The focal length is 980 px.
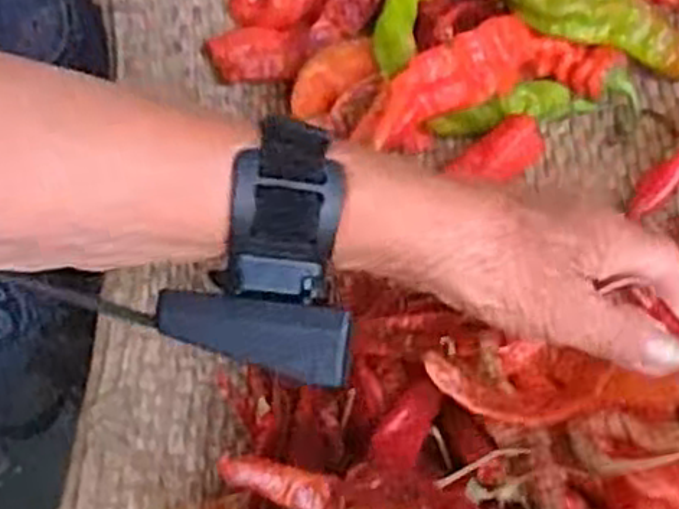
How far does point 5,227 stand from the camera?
318 millimetres

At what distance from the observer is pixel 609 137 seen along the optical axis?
0.516 m

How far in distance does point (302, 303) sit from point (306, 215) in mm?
37

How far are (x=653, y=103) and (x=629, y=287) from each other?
0.610 ft

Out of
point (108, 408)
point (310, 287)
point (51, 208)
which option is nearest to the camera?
point (51, 208)

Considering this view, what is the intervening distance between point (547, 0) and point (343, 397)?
9.23 inches

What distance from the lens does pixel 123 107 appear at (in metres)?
0.322

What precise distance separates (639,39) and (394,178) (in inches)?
9.38

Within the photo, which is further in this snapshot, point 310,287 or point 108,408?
point 108,408

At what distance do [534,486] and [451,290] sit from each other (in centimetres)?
7.5

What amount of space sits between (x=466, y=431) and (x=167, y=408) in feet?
0.432

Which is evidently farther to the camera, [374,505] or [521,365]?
[521,365]

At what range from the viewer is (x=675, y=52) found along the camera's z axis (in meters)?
0.519

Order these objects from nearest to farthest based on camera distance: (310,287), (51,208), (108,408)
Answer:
(51,208) < (310,287) < (108,408)

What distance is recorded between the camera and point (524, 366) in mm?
374

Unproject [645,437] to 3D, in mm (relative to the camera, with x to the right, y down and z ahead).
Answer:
(118, 71, 365)

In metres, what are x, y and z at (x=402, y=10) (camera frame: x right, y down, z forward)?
(0.032, -0.118, 0.487)

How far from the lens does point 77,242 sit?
33.3cm

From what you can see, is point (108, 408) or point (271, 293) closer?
point (271, 293)

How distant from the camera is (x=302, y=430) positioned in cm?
39.8

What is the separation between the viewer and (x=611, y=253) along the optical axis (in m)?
0.361

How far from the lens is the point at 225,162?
1.062 feet

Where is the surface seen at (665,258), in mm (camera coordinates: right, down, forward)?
(131, 1, 385)
